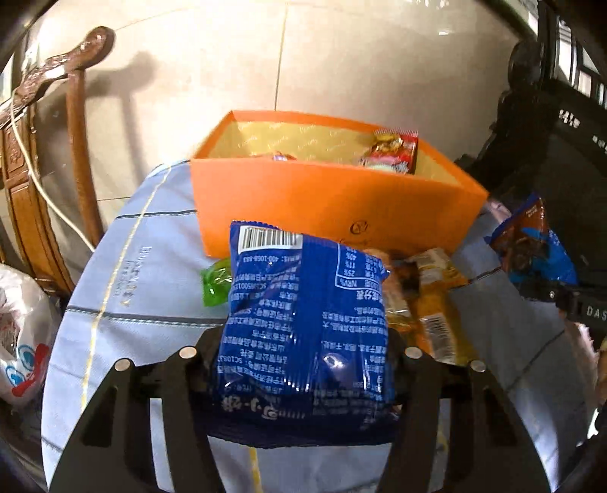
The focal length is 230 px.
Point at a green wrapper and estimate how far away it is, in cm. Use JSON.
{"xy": [216, 281], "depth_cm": 19.2}
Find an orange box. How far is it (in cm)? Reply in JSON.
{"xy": [334, 201], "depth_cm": 20.6}
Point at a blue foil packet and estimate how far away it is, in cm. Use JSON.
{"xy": [304, 322], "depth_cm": 8.0}
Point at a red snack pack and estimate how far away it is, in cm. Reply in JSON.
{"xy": [391, 154], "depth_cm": 35.2}
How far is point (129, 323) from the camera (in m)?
0.172
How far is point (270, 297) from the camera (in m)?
0.083
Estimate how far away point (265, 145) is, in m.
0.361
